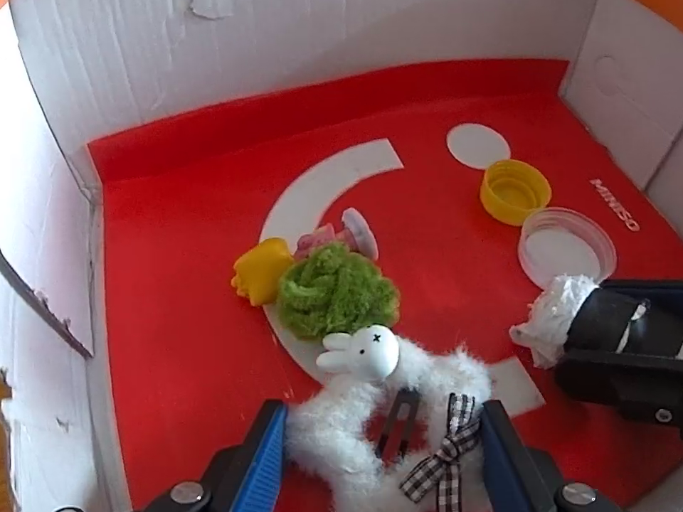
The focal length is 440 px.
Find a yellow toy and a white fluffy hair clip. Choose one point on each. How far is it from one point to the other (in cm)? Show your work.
Yellow toy: pixel (260, 267), depth ≈ 13.7 cm
White fluffy hair clip: pixel (328, 444), depth ≈ 10.6 cm
Gap in the image plane ≈ 5.4 cm
Depth gap = 13.7 - 10.6 = 3.1 cm
Straight-line distance = √(gap in the image plane² + depth gap²) = √(5.4² + 3.1²) = 6.2 cm
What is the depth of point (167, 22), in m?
0.128
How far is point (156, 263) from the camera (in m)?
0.152
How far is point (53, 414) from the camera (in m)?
0.096
